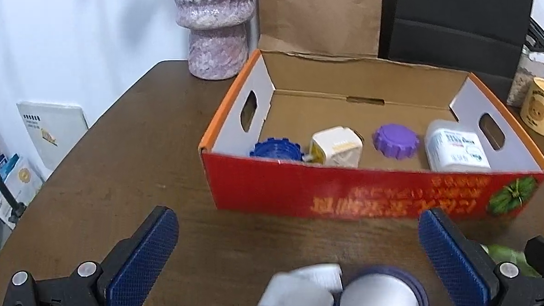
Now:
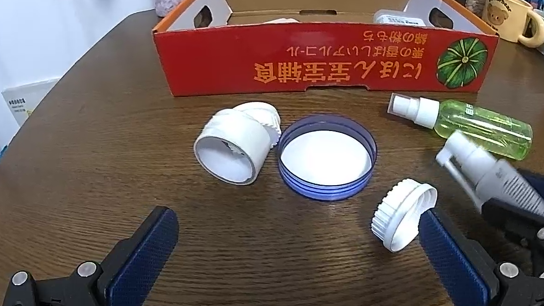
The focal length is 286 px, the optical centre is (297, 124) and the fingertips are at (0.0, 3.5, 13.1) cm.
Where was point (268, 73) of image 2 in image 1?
[326, 206]
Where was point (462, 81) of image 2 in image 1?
[507, 209]
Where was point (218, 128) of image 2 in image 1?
[281, 300]
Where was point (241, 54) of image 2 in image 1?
[299, 189]
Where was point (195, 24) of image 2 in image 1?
[241, 120]
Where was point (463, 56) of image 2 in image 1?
[515, 191]
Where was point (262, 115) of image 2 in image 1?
[329, 281]
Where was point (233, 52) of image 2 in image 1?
[291, 186]
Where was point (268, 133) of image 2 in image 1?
[332, 296]
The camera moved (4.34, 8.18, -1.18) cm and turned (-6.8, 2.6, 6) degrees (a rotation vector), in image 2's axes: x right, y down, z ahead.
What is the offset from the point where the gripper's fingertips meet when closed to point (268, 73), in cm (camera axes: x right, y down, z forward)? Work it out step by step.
Match in image 1: (326, 206)
Lens distortion: small
With the camera's turn undone = (326, 206) rotated by (6.8, -2.6, -6) degrees = (319, 167)
Disparity in y = 167 − 73 = 94 px
Pixels from centre = 167 − 124 = 43 px
Depth = (focal length × move down − pixels from centre × move ahead) / disparity = (286 × 8.18 − 43 × (-1.18)) / 94 = (2339.48 − (-50.74)) / 94 = 2390.22 / 94 = 25.4 cm
Right of the camera = (x − centre x) × depth / focal length = (268 − 297) × 25.4 / 286 = -2.6 cm
Down from the camera = (y − centre y) × depth / focal length = (73 − 124) × 25.4 / 286 = -4.5 cm
From the fingertips = (right, down, depth) − fingertips = (-2.6, -4.5, 25.4) − (0.0, 3.5, 13.1) = (-2.6, -8.0, 12.3) cm
Between the fingers? no
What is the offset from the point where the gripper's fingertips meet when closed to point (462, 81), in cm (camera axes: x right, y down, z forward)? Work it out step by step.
Match in image 1: (507, 209)
Lens distortion: too large to triangulate
Estimated depth ≈ 25.4 cm
Right of the camera ≈ 16.8 cm
Down from the camera ≈ -4.4 cm
From the fingertips = (right, down, depth) − fingertips = (16.8, -4.4, 25.4) − (0.0, 3.5, 13.1) = (16.8, -7.9, 12.3) cm
Between the fingers? no
